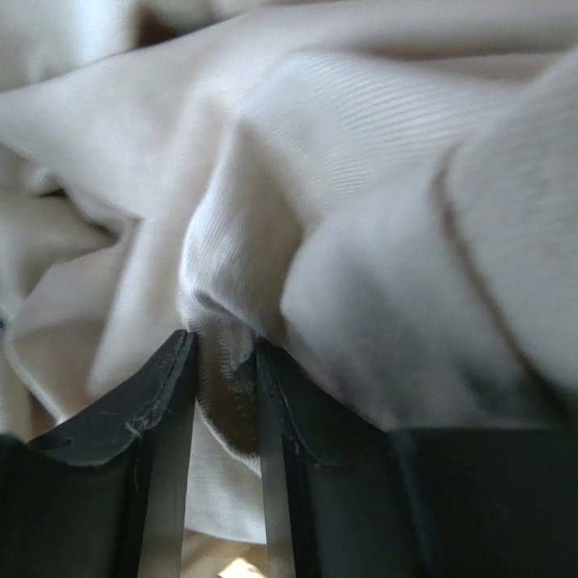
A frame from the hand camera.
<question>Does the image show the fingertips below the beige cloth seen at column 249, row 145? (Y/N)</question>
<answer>Y.</answer>
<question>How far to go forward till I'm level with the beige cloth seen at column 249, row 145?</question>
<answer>Around 1.7 centimetres.</answer>
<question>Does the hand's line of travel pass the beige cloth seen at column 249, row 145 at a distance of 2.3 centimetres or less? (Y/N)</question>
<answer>N.</answer>
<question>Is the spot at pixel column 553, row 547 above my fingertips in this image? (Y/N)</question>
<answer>N.</answer>
